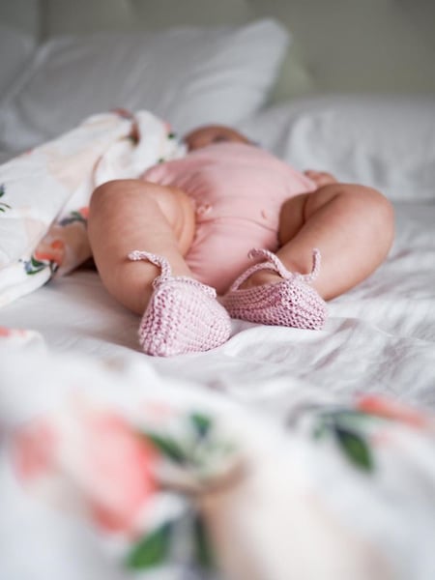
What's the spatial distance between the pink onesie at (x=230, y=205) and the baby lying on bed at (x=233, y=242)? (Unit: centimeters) The distance of the pink onesie at (x=230, y=205) from the baby lying on bed at (x=233, y=242) is about 4.4 centimetres.
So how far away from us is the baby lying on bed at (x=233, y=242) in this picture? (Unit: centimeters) From where the picture was taken, the baby lying on bed at (x=233, y=242) is about 79.8 centimetres away.
